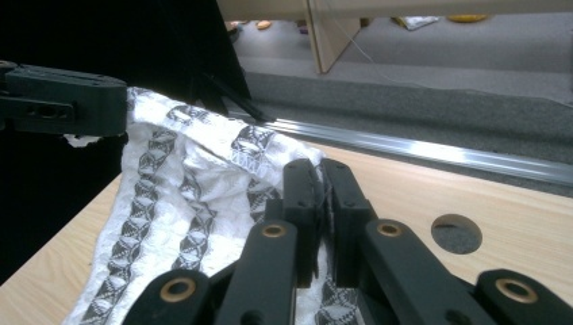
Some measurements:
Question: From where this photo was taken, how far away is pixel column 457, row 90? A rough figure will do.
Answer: The depth is 1.4 m.

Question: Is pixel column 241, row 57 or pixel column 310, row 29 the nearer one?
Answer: Pixel column 310, row 29 sits closer.

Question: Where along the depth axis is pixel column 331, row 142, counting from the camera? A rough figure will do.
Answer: Close to 1.3 m.

